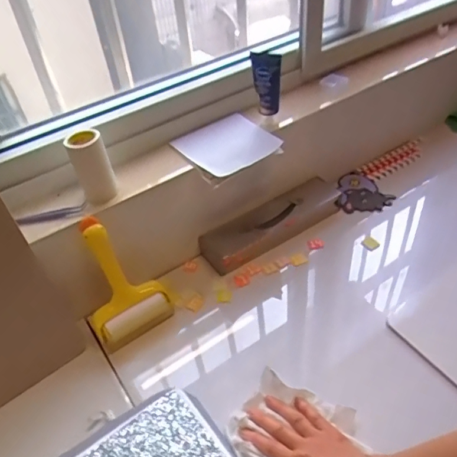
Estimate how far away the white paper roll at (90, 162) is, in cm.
67.5
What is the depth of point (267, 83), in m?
0.75
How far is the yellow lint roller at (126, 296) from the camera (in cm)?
70.8
